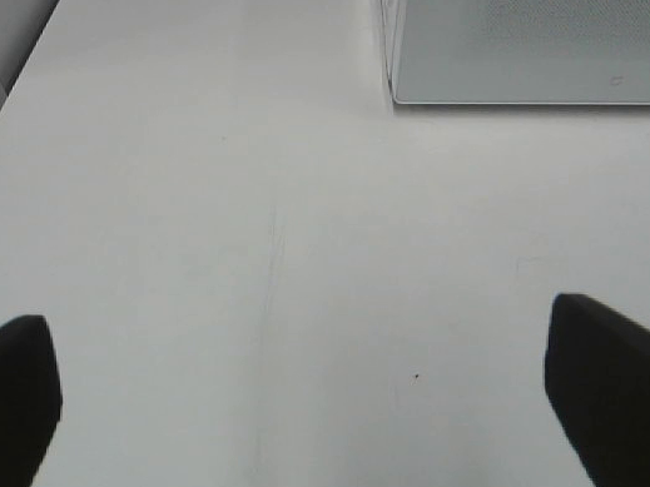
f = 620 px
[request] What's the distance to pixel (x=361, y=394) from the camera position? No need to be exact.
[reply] 39 cm.
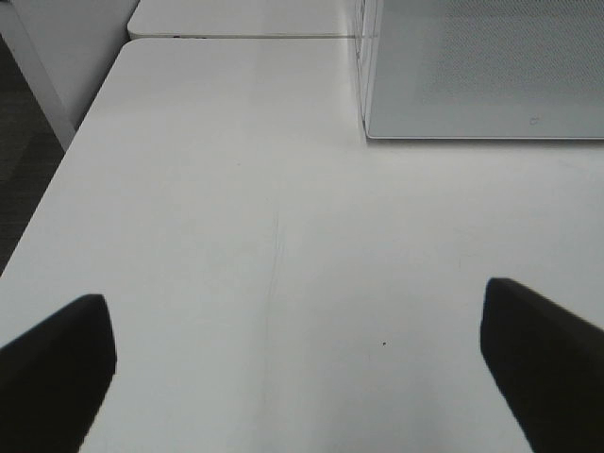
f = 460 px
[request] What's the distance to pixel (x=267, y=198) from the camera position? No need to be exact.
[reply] 48 cm.
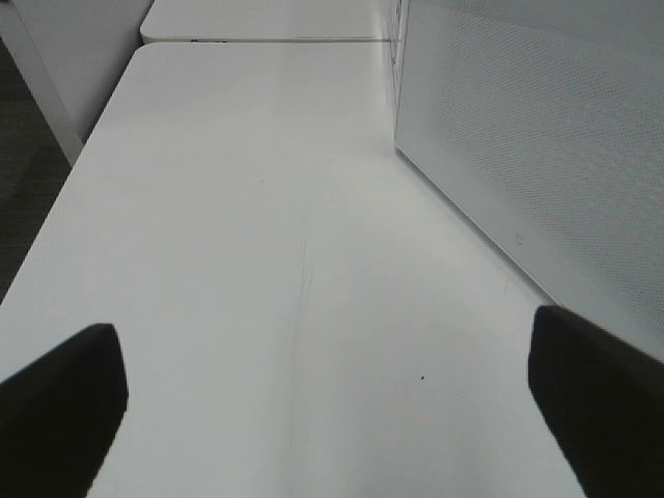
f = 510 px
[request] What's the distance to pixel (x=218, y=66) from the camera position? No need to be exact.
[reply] 66 cm.
